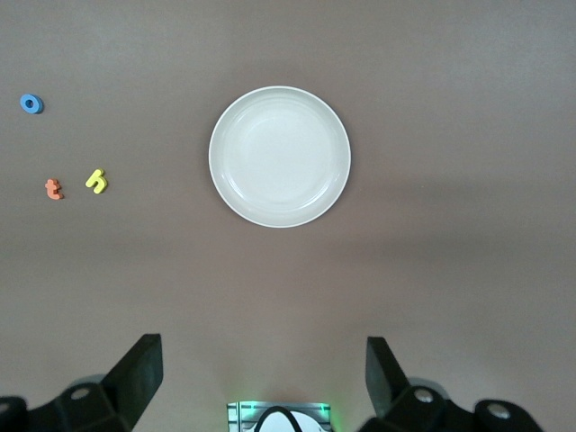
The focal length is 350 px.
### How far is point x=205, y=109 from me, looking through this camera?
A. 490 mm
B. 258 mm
A.

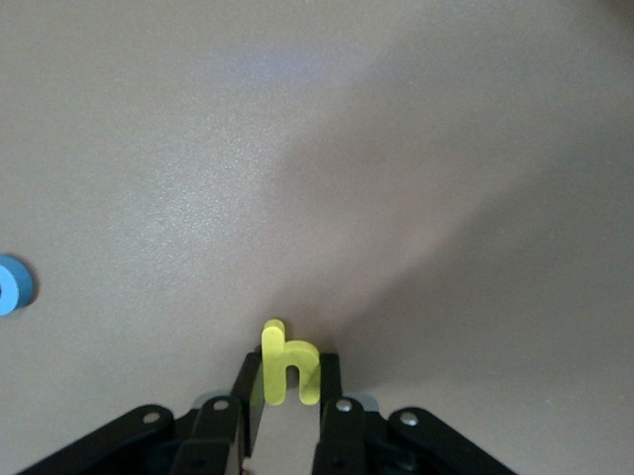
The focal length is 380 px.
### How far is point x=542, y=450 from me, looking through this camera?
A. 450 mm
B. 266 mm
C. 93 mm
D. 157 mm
D.

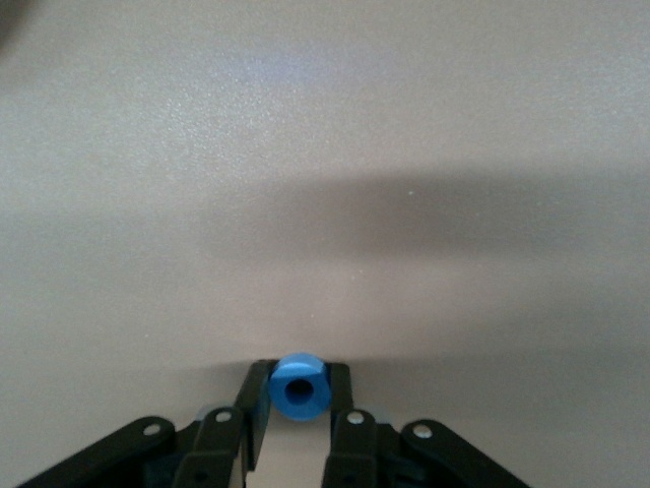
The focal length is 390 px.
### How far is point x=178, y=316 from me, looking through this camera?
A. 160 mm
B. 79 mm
A.

